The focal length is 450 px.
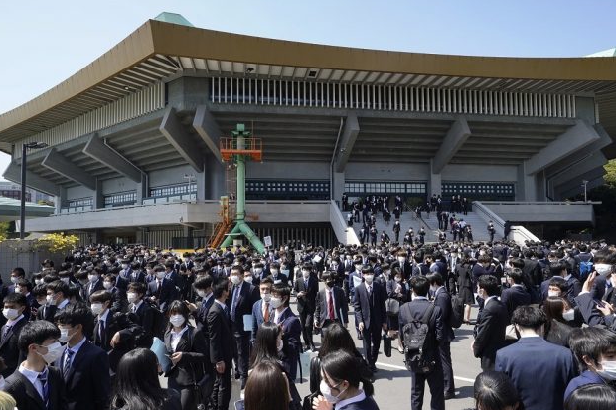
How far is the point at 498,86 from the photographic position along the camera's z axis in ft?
109

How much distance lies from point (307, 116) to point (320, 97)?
1.76m

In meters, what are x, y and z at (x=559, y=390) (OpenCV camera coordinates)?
(1.74, 1.29, 3.06)

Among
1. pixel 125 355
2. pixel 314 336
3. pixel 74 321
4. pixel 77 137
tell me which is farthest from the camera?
pixel 77 137

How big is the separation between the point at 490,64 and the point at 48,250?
92.9 ft

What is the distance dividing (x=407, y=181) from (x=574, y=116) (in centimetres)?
1344

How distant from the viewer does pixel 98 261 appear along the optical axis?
42.9ft

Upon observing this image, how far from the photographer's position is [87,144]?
35.1m

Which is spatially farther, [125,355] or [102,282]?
[102,282]

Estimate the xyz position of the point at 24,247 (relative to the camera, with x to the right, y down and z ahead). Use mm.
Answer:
(-9135, 1382, 14694)

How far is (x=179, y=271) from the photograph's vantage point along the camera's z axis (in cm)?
1221

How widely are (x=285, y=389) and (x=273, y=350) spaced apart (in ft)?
5.12

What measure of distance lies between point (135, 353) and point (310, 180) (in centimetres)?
3379

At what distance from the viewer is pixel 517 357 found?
316 cm

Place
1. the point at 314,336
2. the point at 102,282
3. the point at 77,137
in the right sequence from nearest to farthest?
the point at 102,282
the point at 314,336
the point at 77,137

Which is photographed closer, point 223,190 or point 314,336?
point 314,336

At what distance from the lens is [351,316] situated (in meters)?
13.0

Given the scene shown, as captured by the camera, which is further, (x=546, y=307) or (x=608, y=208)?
(x=608, y=208)

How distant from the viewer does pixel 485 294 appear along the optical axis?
5121 mm

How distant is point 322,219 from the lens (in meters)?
32.8

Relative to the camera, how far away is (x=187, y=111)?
98.6ft

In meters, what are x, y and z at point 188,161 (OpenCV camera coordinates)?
(-8.68, -3.16, 33.16)

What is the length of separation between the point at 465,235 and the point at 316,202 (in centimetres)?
1098
